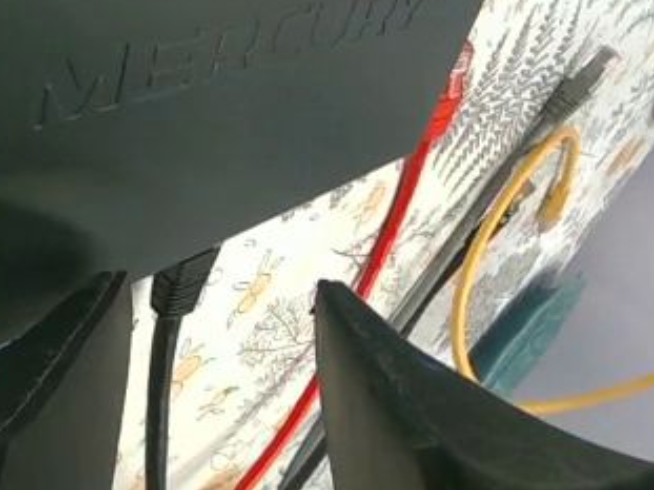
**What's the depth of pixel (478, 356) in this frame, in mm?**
687 millimeters

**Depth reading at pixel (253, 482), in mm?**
391 millimeters

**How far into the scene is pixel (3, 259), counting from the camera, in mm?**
124 millimeters

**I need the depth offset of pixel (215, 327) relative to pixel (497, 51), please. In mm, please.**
-48 millimeters

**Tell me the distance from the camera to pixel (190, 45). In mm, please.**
128 millimeters

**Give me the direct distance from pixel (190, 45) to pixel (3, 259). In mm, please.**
45 millimeters

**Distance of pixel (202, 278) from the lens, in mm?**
202 millimeters

